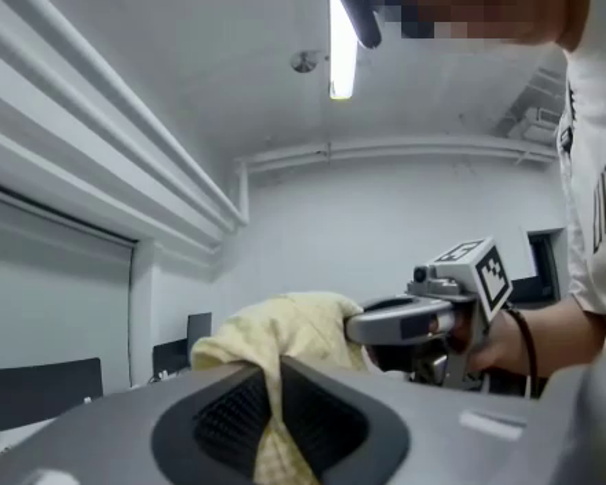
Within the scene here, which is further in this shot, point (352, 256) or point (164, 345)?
point (352, 256)

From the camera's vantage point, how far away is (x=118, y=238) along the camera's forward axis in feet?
3.699

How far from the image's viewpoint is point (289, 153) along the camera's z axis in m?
2.145

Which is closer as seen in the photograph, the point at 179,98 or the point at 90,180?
the point at 90,180

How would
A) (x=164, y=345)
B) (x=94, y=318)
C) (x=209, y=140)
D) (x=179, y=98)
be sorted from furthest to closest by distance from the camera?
(x=209, y=140)
(x=179, y=98)
(x=164, y=345)
(x=94, y=318)

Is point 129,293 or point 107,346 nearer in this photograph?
point 107,346

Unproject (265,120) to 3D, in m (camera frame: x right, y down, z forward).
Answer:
(-0.371, -1.364, 2.113)

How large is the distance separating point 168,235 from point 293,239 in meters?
1.280

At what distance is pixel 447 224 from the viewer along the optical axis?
7.432 ft

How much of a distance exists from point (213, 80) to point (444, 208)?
2.807 m

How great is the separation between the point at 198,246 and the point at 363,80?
7.825ft

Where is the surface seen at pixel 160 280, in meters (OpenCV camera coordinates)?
(-1.048, 0.277, 1.286)

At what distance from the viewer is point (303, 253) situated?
223.0cm

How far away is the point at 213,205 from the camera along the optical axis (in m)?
1.984

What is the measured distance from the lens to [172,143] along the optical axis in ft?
2.711

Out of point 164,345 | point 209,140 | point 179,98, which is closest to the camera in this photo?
point 164,345

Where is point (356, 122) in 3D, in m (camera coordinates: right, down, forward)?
(0.673, -1.432, 2.352)

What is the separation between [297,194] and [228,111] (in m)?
1.196

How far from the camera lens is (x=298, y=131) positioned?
233.7 centimetres

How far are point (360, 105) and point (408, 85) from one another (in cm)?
56.4

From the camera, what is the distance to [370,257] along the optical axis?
86.19 inches

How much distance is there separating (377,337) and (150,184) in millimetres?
1606

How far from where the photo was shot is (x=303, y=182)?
2.515m
